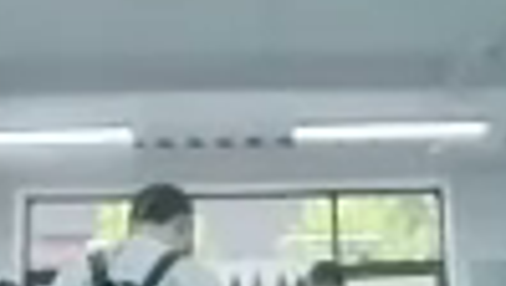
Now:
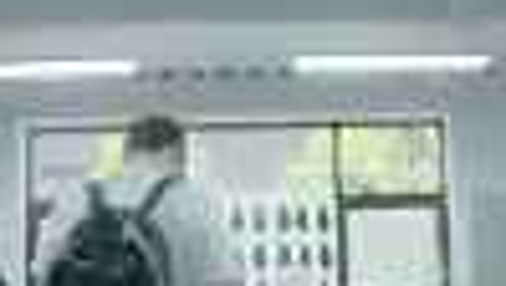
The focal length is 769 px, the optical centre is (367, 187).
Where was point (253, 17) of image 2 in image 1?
[251, 86]
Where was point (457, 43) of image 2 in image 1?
[455, 110]
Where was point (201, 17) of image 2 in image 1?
[200, 86]
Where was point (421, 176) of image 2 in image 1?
[420, 243]
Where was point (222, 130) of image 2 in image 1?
[219, 198]
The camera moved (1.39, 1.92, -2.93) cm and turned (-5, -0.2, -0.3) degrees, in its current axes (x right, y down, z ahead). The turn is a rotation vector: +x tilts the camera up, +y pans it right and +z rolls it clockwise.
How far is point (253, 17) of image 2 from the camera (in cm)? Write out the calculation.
Match in image 1: (251, 86)
Lens distortion: small
With the camera's turn undone = (251, 86) rotated by (5, 0.2, 0.3) degrees = (253, 16)
Disparity in y = 16 - 17 = -1 px, too small to triangulate
Depth by eye ≈ 448.4 cm
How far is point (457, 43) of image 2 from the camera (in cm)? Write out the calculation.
Match in image 1: (455, 110)
Lens distortion: small
With the camera's turn undone = (455, 110) rotated by (5, 0.2, 0.3) degrees = (459, 42)
Disparity in x = 459 - 457 = 2 px, too small to triangulate
Depth by eye ≈ 515.2 cm
